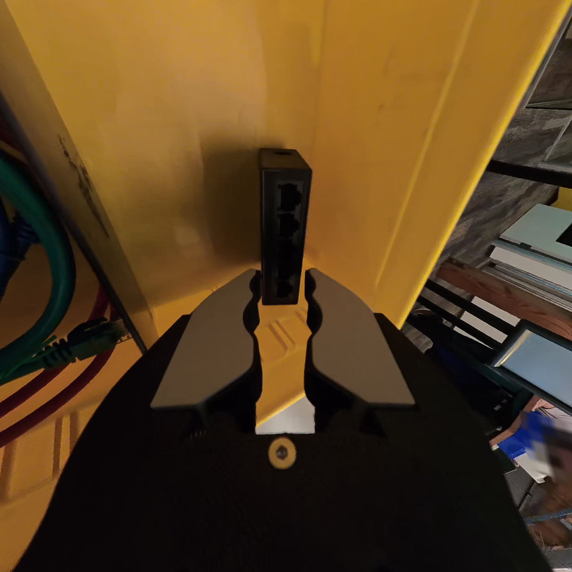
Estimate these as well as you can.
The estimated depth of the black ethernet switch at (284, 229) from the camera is 0.125m.
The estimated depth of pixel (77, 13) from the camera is 0.086m.
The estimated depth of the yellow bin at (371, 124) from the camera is 0.127m.
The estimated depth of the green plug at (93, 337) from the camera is 0.110m.
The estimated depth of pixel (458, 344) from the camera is 2.006m.
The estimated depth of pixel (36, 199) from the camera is 0.080m.
